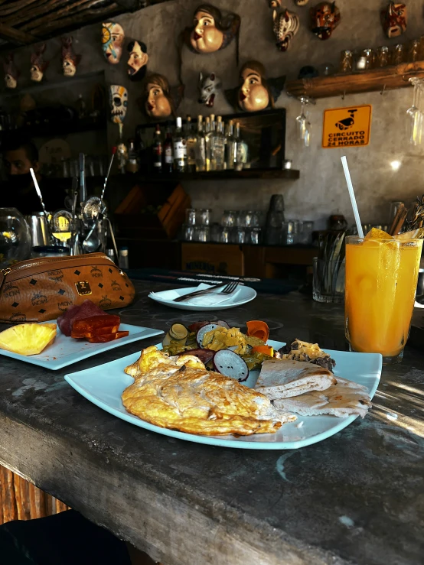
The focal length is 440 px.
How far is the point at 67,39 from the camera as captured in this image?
531 cm

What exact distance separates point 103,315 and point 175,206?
364 cm

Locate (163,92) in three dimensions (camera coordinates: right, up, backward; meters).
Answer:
(-0.51, 1.99, -4.60)

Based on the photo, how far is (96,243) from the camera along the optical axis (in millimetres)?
2100

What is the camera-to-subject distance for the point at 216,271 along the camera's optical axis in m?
4.13

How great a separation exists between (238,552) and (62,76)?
625 cm

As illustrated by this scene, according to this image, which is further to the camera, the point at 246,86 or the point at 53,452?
the point at 246,86

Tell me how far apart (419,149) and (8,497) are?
3651mm

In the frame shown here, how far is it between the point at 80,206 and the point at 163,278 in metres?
0.71

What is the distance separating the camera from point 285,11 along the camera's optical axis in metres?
3.81

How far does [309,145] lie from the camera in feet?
13.3

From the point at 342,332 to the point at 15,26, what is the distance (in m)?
5.79

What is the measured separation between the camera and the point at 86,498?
59 cm

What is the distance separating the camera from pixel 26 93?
20.2 feet

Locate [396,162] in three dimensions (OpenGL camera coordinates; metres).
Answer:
(1.53, 1.00, -3.67)

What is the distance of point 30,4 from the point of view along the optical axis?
4.66 metres

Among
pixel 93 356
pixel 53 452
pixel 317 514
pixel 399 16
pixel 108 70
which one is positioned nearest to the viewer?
pixel 317 514

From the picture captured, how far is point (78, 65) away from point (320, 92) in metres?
3.23

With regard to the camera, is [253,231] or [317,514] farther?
[253,231]

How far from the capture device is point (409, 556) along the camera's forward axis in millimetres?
379

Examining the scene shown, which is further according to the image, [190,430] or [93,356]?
[93,356]

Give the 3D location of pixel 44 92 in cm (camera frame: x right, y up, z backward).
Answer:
(-230, 260, -603)

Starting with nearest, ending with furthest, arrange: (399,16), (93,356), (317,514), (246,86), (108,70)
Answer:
(317,514), (93,356), (399,16), (246,86), (108,70)
